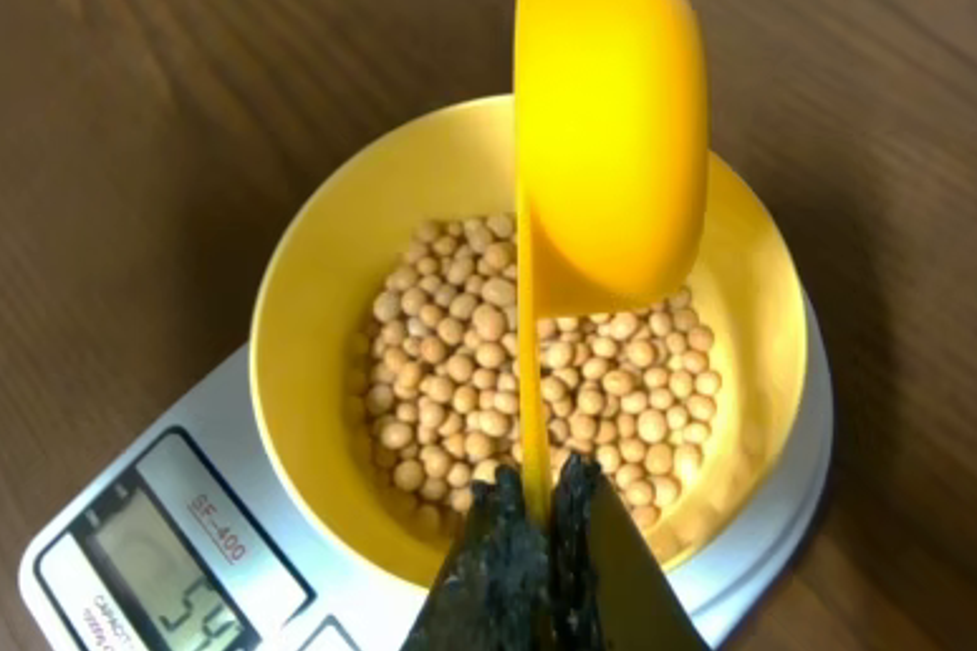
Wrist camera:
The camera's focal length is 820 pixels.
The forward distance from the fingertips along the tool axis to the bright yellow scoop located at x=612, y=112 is 41 millimetres.
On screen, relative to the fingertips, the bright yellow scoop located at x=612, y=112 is higher.
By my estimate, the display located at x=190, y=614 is 215 millimetres from the camera.
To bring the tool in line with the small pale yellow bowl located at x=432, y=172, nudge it left.
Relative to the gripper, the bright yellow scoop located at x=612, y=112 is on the right.
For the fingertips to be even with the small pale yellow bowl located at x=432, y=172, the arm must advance 128 millimetres.
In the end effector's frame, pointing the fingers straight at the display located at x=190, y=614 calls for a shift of 88 millimetres left and 104 millimetres down.
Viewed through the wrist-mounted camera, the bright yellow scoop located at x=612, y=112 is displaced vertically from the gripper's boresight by 42 millimetres up.
